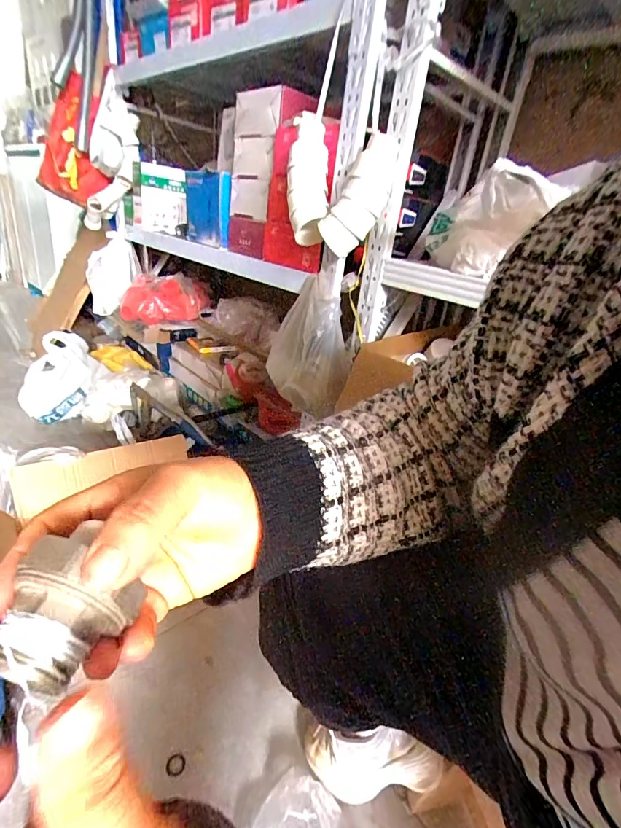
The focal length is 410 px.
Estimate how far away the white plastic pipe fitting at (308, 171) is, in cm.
81.4
